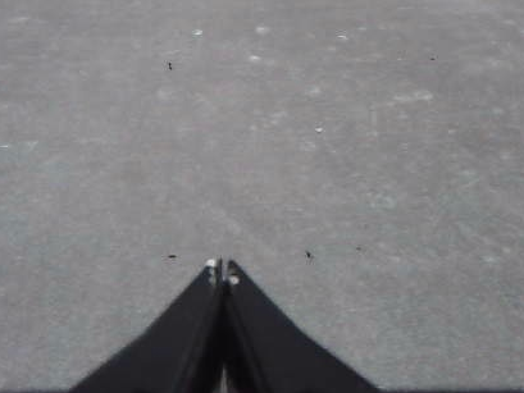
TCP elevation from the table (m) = 0.120
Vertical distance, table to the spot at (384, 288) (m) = 0.000
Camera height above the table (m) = 0.217
